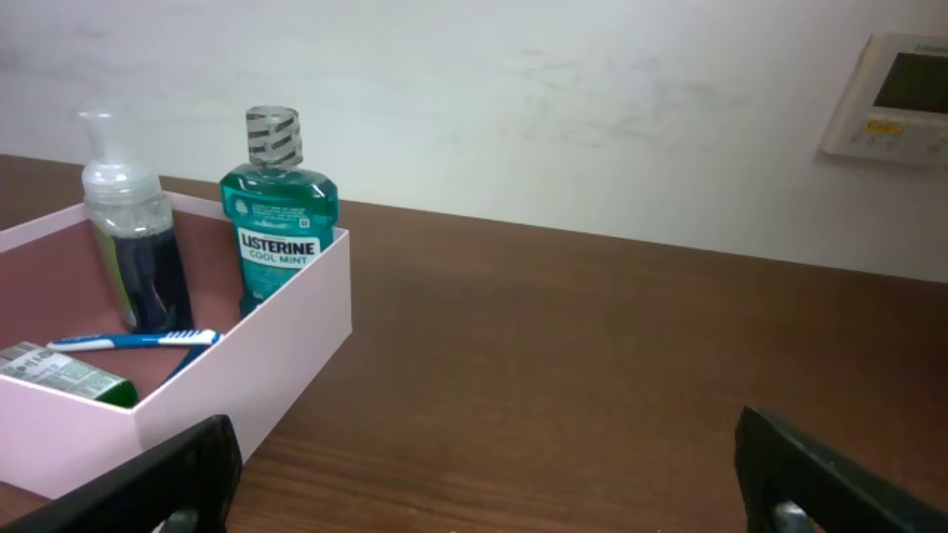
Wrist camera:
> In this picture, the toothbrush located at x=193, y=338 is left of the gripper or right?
left
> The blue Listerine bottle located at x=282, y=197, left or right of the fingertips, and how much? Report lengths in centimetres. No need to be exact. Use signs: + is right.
-12
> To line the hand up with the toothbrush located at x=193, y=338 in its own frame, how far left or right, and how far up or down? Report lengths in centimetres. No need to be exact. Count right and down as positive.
[-20, 12]
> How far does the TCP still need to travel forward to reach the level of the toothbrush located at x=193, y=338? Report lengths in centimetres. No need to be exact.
22
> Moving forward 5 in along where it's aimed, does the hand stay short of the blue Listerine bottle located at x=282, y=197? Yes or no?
yes
